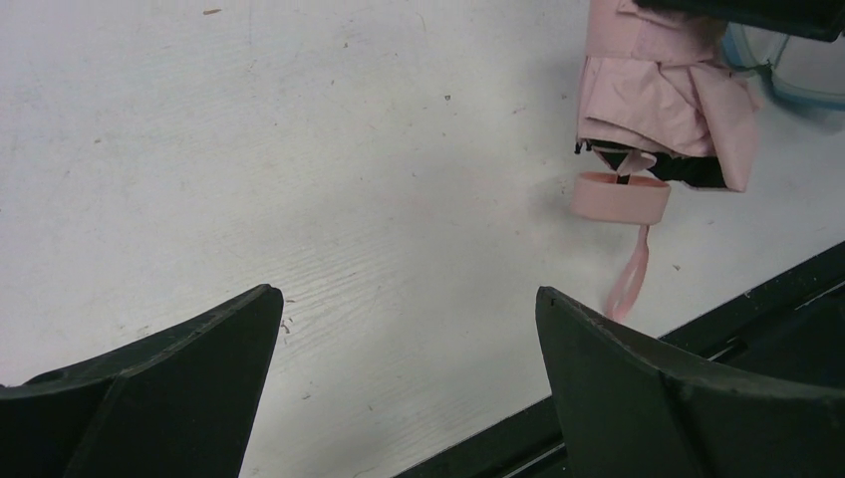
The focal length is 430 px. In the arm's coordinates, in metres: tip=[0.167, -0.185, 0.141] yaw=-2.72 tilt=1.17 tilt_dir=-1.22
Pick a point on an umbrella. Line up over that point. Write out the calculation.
Umbrella: at (667, 109)
Where the gripper would land: (379, 327)
Error right in the image ≈ 0.128 m
Error up in the image ≈ 0.096 m
Image right, in the arm's axes = (cos(yaw), sin(yaw)) = (cos(-2.72), sin(-2.72)) = (-0.912, -0.409)
Image up, in the arm's axes = (-sin(yaw), cos(yaw)) = (0.409, -0.912)
Move = error right * image right + error up * image up = 0.128 * (-0.912, -0.409) + 0.096 * (0.409, -0.912) = (-0.077, -0.140) m
Target = tip + move = (0.167, -0.185) + (-0.077, -0.140) = (0.090, -0.325) m
Length of the move = sqrt((-0.077)^2 + (-0.140)^2) = 0.160 m
Already lined up (within 0.02 m)? 0.160 >= 0.02, so no
